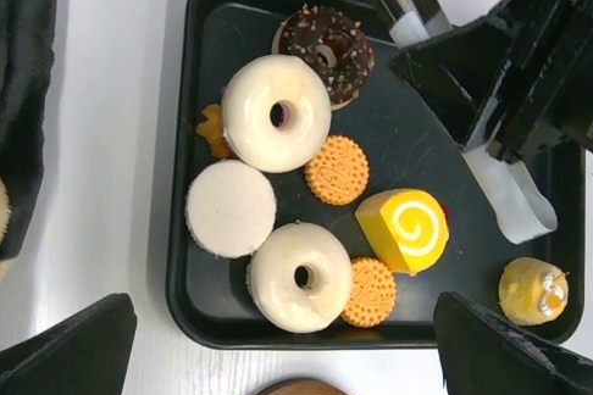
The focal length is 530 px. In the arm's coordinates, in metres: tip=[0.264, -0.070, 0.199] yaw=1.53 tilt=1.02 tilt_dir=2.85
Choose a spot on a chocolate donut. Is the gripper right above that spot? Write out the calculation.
Chocolate donut: at (319, 37)
Going straight down, the gripper lands at: (175, 290)
Error right in the picture ~ 0.089 m
Error up in the picture ~ 0.164 m
Picture right, in the arm's axes = (cos(yaw), sin(yaw)) = (cos(1.53), sin(1.53)) = (0.041, 0.999)
Picture up, in the arm's axes = (-sin(yaw), cos(yaw)) = (-0.999, 0.041)
Move = error right * picture right + error up * picture up = 0.089 * (0.041, 0.999) + 0.164 * (-0.999, 0.041) = (-0.160, 0.096) m
Goal = tip + move = (0.264, -0.070) + (-0.160, 0.096) = (0.104, 0.026) m
Distance to move = sqrt((-0.160)**2 + 0.096**2) = 0.187 m
Lined up (within 0.02 m)? 0.187 >= 0.02, so no
